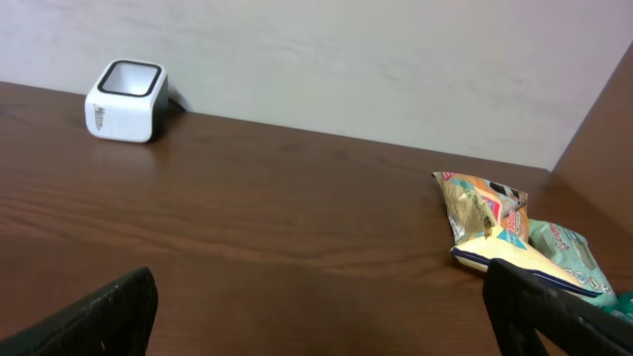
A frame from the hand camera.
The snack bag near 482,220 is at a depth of 36.5cm.
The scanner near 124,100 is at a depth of 43.0cm.
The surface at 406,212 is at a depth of 43.8cm.
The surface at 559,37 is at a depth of 53.7cm.
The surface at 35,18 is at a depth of 50.2cm.
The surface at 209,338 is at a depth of 24.5cm.
